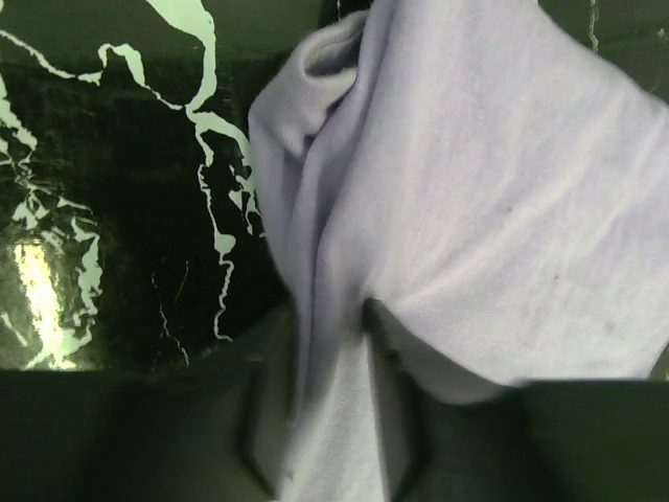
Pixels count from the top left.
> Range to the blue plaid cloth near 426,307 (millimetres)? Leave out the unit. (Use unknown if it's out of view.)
unknown
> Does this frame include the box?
no
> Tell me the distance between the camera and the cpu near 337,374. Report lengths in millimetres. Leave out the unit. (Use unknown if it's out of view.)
unknown
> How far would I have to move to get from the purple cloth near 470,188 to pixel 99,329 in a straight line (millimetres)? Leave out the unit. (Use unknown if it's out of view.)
135
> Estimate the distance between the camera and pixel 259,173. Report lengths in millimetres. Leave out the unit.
131
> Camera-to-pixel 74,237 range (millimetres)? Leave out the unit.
117
